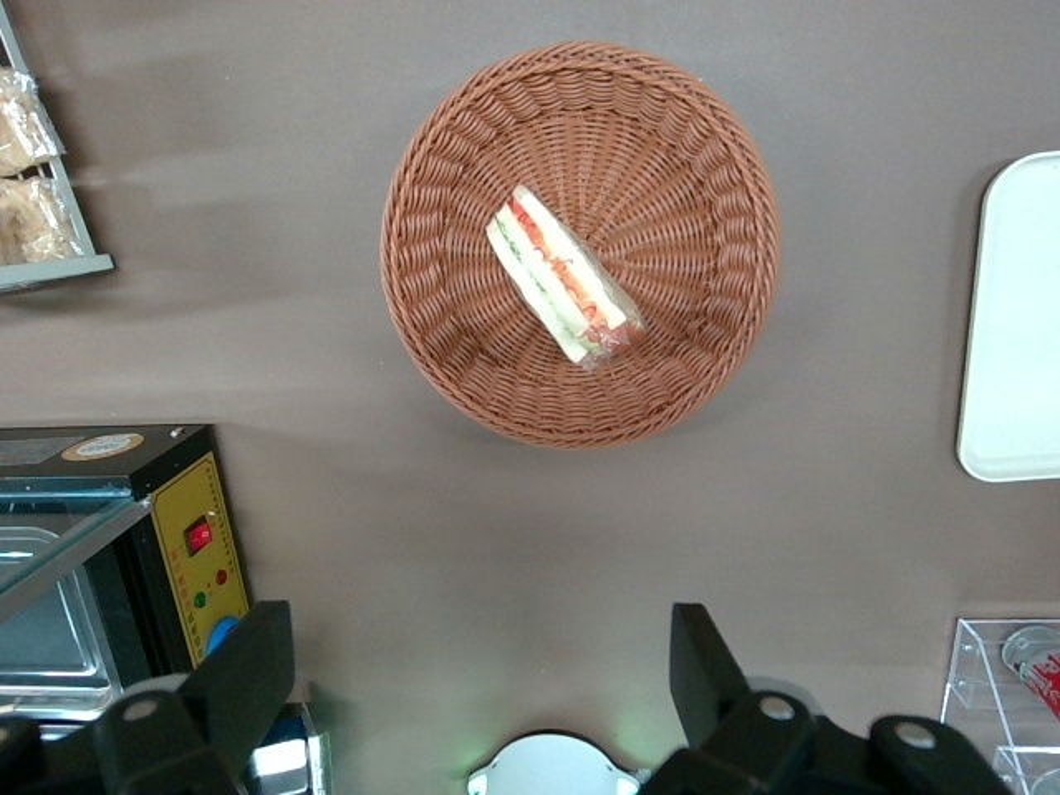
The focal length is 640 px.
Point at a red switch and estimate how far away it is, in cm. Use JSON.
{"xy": [199, 535], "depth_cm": 56.7}
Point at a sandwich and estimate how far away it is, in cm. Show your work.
Position in the image: (558, 277)
Edge pixels: (526, 304), (588, 251)
Size in the image = sqrt((588 - 526)^2 + (304 - 251)^2) = 82 px
Physical size ≈ 5.5 cm
Depth = focal length * physical size / size in the image = 640 * 5.5 / 82 = 42.9 cm
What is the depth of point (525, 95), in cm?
45.8
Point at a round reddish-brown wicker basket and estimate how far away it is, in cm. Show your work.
Position in the image: (448, 199)
Edge pixels: (578, 43), (578, 448)
Size in the image = 448 - 43 = 405 px
Physical size ≈ 29.1 cm
Depth = focal length * physical size / size in the image = 640 * 29.1 / 405 = 46.0 cm
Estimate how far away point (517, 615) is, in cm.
64.2
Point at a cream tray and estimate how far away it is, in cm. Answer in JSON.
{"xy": [1019, 317], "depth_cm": 51.2}
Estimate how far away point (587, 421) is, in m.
0.528
